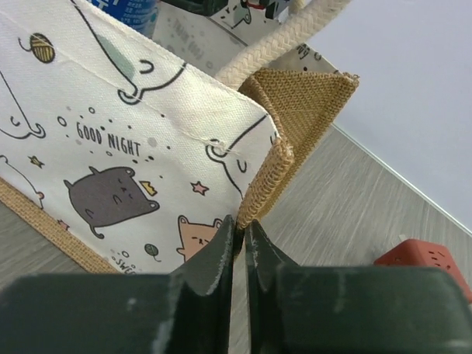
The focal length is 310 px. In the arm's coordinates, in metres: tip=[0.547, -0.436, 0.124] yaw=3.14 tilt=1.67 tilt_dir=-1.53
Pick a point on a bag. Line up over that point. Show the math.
Bag: at (130, 149)
Spot straight below the gripper: (190, 307)
Gap right in the picture ~ -0.059 m
Gap up in the picture ~ 0.018 m
Picture right, in the arm's axes = (cos(yaw), sin(yaw)) = (cos(3.14), sin(3.14)) = (-1.000, 0.002)
Picture up, in the arm's axes = (-sin(yaw), cos(yaw)) = (-0.002, -1.000)
Move = gap right * picture right + gap up * picture up = -0.059 * (-1.000, 0.002) + 0.018 * (-0.002, -1.000) = (0.059, -0.018) m
Goal = tip + move = (0.547, -0.436) + (0.059, -0.018) = (0.606, -0.454) m
Length of the move = sqrt(0.059**2 + (-0.018)**2) = 0.062 m
Lined up to begin with (within 0.02 m)? 0.062 >= 0.02, so no
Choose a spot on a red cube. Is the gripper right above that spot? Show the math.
Red cube: at (416, 252)
Spot straight below the gripper: (190, 307)
Gap right in the picture ~ 0.190 m
Gap up in the picture ~ 0.061 m
Picture right, in the arm's axes = (cos(yaw), sin(yaw)) = (cos(3.14), sin(3.14)) = (-1.000, 0.002)
Picture up, in the arm's axes = (-sin(yaw), cos(yaw)) = (-0.002, -1.000)
Move = gap right * picture right + gap up * picture up = 0.190 * (-1.000, 0.002) + 0.061 * (-0.002, -1.000) = (-0.190, -0.061) m
Goal = tip + move = (0.547, -0.436) + (-0.190, -0.061) = (0.357, -0.497) m
Length of the move = sqrt((-0.190)**2 + (-0.061)**2) = 0.200 m
Lined up (within 0.02 m)? 0.200 >= 0.02, so no
